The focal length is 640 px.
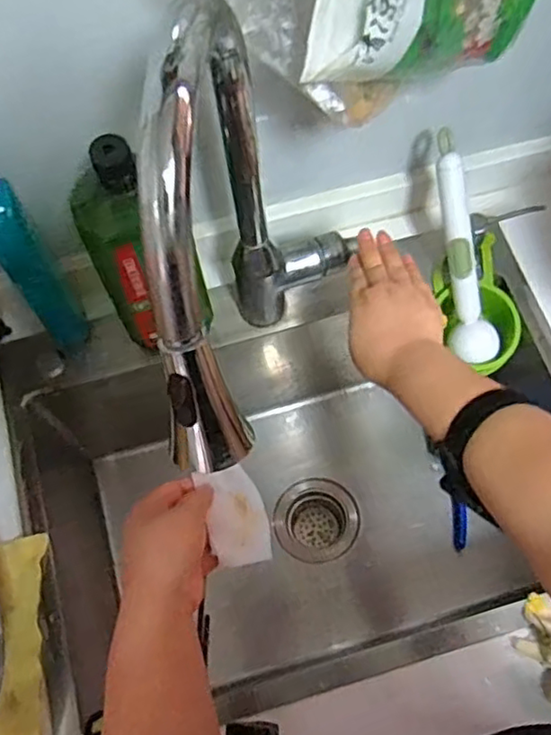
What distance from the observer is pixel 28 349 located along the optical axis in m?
0.718

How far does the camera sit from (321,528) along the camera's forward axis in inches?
33.93

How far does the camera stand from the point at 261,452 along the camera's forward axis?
1018 millimetres

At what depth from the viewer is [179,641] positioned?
15.45 inches

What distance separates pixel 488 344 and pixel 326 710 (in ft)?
1.408

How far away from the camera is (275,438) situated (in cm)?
101.8

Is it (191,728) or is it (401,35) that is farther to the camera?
(401,35)

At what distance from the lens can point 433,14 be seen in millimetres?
458

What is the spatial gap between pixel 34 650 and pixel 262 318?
16.02 inches

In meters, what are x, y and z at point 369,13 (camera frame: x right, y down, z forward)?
(0.061, -0.224, 0.435)

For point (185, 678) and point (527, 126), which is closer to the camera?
point (185, 678)

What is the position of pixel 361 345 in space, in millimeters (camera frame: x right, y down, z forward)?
(72, -17, 529)

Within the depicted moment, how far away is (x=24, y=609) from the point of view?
59.3cm

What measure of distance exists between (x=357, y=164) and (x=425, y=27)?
0.290 meters

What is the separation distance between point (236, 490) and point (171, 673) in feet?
0.549

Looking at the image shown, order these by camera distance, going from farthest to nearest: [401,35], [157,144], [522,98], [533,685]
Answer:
[522,98] > [533,685] > [401,35] > [157,144]

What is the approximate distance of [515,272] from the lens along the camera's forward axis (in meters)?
0.752

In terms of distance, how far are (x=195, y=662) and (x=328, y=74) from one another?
0.399 meters

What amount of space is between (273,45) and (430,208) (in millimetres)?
365

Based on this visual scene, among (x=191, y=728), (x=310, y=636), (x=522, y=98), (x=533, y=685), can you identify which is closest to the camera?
(x=191, y=728)

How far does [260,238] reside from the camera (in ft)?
2.008

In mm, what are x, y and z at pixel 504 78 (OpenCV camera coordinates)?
(242, -300, 698)

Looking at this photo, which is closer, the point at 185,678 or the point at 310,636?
the point at 185,678
